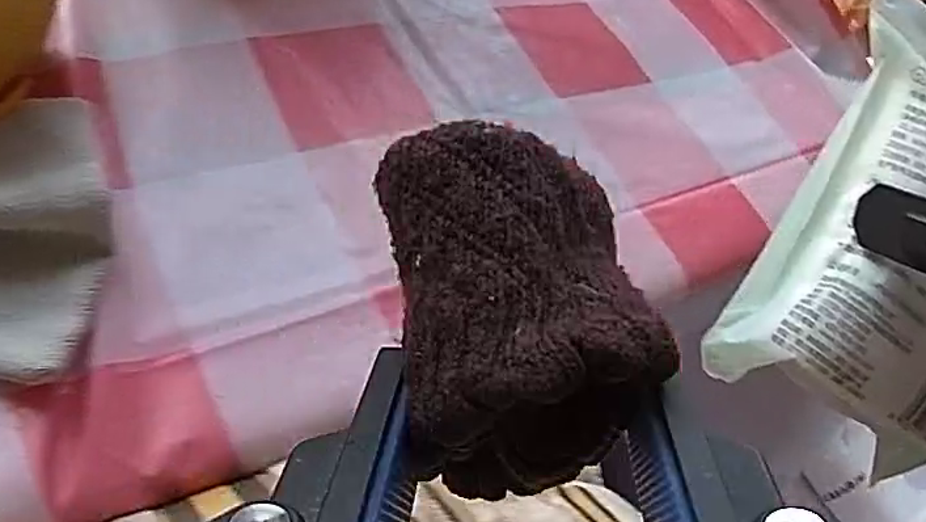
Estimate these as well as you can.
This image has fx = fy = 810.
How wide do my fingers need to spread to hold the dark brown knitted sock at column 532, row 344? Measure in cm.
3cm
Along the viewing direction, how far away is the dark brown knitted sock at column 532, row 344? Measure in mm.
98mm
